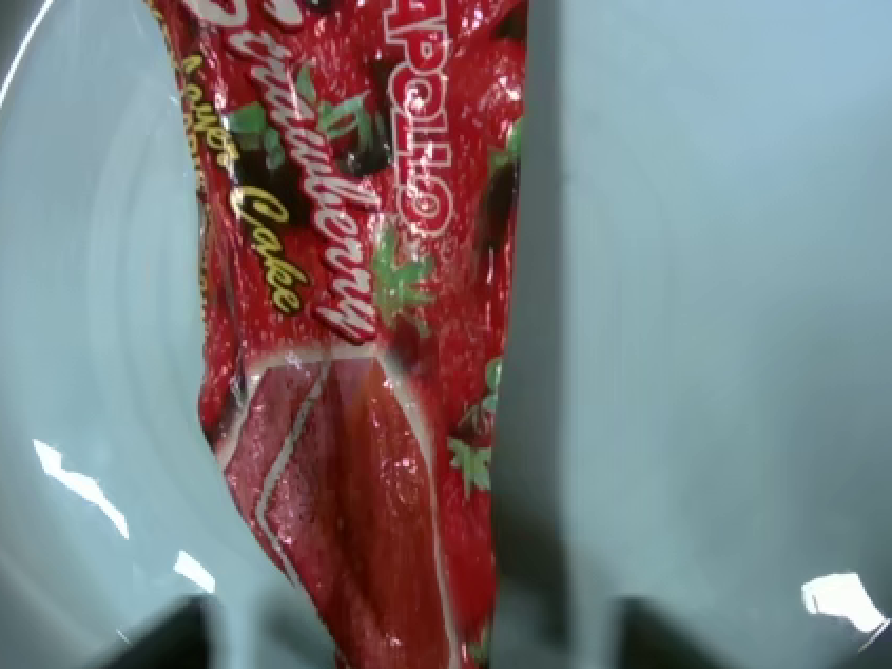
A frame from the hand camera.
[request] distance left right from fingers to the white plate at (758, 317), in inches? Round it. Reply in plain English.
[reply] The lateral offset of the white plate at (758, 317) from the gripper fingertips is 2 in to the right.
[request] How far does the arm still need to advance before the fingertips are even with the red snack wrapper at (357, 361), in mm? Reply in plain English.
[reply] Only counting the approach direction, the red snack wrapper at (357, 361) is forward of the fingertip plane by 5 mm.
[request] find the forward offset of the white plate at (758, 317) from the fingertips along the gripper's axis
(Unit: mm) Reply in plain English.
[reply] The axial distance from the jaws to the white plate at (758, 317) is 20 mm.
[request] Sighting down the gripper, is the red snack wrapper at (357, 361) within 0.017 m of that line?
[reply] Nope.
